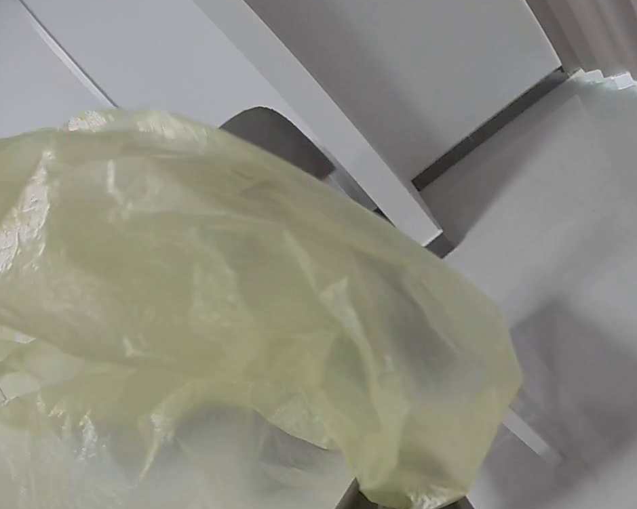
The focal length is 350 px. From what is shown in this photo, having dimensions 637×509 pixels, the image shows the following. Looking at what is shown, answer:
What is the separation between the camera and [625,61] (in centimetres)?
100.3

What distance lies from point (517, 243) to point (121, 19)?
6.995ft

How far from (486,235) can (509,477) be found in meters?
0.85

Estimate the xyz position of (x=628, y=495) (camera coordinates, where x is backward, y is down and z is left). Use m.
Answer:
(-0.345, 0.396, -0.480)

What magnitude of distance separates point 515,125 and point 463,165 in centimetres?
36.7

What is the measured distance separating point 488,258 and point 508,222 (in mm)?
173

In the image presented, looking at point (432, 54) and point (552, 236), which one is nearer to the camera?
point (552, 236)

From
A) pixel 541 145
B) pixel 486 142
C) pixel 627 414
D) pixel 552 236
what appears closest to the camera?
pixel 627 414

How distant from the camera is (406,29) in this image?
154.3 centimetres

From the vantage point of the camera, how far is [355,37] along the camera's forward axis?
1.60 meters

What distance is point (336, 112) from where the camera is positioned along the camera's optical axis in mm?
1091

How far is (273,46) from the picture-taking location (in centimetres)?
101.5

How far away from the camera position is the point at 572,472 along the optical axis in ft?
1.48

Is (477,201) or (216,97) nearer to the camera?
(477,201)

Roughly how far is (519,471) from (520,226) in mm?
799

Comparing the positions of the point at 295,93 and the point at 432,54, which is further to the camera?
the point at 432,54

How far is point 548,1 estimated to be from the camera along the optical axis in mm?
1228

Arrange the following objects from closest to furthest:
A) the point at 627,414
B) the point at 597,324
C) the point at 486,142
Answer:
1. the point at 627,414
2. the point at 597,324
3. the point at 486,142

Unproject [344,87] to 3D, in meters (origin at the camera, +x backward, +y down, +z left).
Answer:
(-1.709, -0.847, -0.106)

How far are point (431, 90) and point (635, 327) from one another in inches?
59.55

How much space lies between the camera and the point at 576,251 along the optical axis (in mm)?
788

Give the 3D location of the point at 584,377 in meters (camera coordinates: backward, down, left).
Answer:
(-0.556, 0.252, -0.533)

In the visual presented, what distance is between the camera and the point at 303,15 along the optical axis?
157.8 cm
